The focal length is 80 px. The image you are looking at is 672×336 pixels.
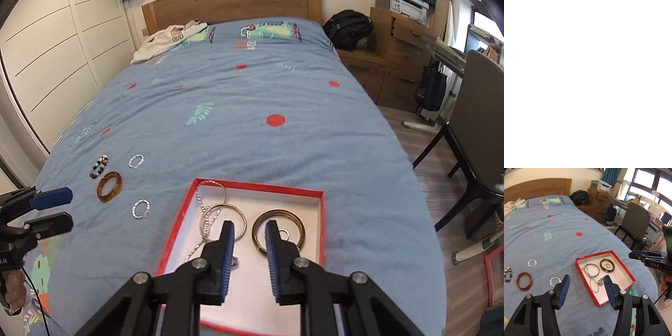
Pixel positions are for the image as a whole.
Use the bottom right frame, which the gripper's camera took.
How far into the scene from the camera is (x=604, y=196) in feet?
4.463

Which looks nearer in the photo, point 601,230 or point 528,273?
point 528,273

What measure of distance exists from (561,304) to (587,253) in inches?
13.62

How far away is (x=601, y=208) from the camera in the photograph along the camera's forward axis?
1.634m

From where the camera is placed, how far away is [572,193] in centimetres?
139.1

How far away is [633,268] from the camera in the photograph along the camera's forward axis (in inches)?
15.83

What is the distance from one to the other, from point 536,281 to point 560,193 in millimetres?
1681

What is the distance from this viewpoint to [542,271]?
27.4cm

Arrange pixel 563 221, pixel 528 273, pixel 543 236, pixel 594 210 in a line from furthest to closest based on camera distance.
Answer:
1. pixel 594 210
2. pixel 563 221
3. pixel 543 236
4. pixel 528 273

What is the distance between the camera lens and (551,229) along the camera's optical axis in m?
0.494

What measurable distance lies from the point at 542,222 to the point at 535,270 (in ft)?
1.433

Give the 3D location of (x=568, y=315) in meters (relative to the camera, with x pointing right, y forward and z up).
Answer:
(-0.064, 0.190, -0.203)

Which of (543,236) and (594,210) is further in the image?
(594,210)

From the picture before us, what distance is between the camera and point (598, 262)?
380 millimetres

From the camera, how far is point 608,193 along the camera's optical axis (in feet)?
4.474

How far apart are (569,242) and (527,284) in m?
0.307

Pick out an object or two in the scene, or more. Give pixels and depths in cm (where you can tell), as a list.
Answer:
- white floor [618, 278]: 33.5 cm
- silver chain [592, 284]

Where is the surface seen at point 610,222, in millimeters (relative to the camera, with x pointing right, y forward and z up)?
(564, 1876, 766)
